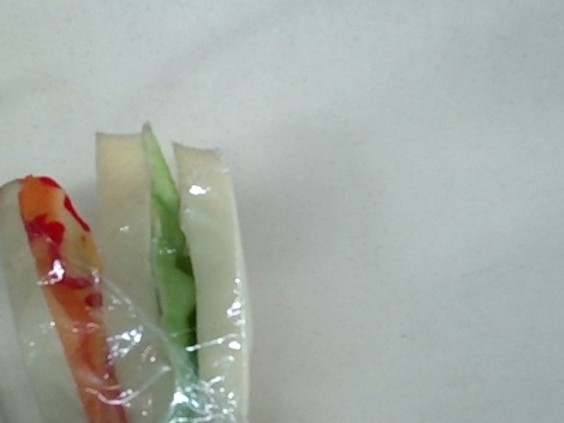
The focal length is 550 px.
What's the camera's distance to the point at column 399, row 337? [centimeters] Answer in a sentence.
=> Measured from the camera, the point at column 399, row 337 is 20.7 cm away.
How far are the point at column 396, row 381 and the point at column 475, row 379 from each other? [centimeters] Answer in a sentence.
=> The point at column 396, row 381 and the point at column 475, row 379 are 3.2 cm apart.
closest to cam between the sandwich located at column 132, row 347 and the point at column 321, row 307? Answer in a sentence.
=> Between the point at column 321, row 307 and the sandwich located at column 132, row 347, the nearer to the camera turns out to be the sandwich located at column 132, row 347.
